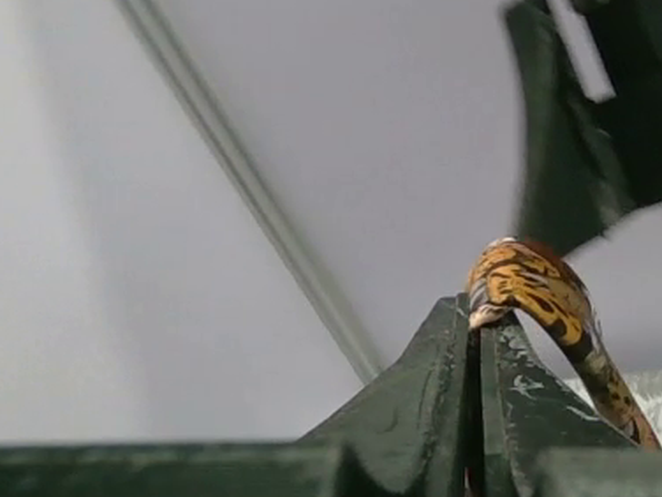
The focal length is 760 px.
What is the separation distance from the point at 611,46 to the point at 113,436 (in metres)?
0.658

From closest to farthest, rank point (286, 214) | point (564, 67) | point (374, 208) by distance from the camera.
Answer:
1. point (564, 67)
2. point (374, 208)
3. point (286, 214)

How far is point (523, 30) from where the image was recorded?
295 millimetres

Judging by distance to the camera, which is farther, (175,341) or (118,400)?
(175,341)

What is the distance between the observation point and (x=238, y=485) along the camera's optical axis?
1.36 inches

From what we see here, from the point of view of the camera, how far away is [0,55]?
0.768 metres

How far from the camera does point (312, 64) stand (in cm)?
86.8

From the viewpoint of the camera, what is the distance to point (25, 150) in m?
0.775

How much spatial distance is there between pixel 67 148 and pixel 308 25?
275 millimetres

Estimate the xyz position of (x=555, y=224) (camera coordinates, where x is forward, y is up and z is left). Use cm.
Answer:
(26.5, 0.9, -8.1)

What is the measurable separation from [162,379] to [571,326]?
773mm

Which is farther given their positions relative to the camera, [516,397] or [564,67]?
[564,67]

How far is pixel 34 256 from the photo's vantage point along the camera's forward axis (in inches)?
30.08

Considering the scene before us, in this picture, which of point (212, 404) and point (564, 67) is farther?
point (212, 404)

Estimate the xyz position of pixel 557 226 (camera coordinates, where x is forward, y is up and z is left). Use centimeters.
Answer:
(26.5, 0.8, -8.2)

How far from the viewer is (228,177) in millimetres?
988

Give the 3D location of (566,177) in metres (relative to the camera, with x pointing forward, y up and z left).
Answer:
(0.271, 0.026, -0.087)

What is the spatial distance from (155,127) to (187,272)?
0.167m

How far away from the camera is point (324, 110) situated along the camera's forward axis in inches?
35.45

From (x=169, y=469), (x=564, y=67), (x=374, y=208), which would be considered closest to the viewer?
(x=169, y=469)

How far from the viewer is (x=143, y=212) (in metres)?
0.873

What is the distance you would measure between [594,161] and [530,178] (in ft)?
0.110

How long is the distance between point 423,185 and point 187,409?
365 millimetres
